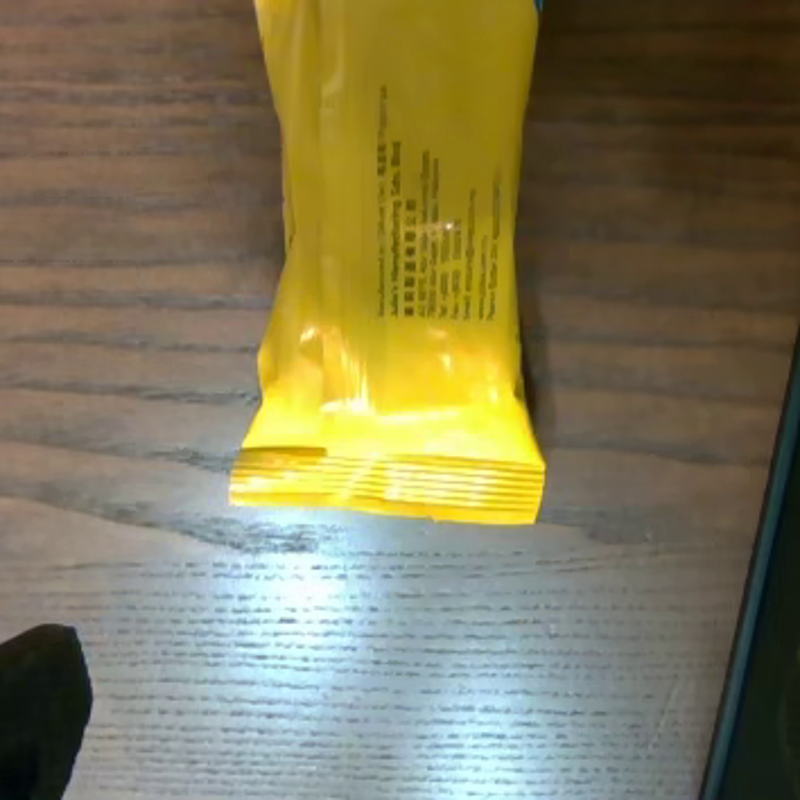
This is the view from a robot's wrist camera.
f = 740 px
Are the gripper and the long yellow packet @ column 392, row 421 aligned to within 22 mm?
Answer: Yes
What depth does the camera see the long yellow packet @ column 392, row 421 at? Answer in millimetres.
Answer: 143 mm
